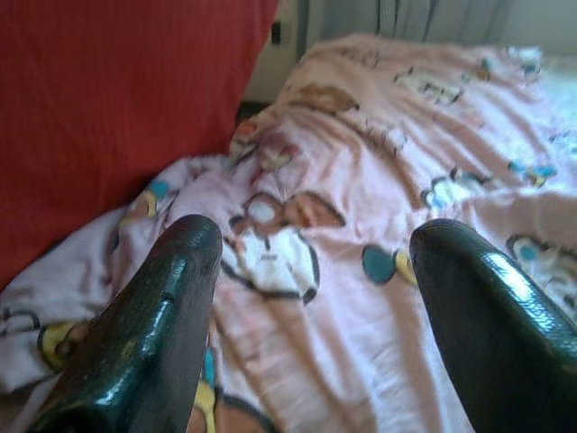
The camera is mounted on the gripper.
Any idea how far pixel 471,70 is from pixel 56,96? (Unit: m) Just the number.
1.107
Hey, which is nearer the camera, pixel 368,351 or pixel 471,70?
pixel 368,351
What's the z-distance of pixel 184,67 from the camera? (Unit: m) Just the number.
0.417
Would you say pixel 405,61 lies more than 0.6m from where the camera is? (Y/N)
Y.
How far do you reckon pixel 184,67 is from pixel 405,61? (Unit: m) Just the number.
0.863
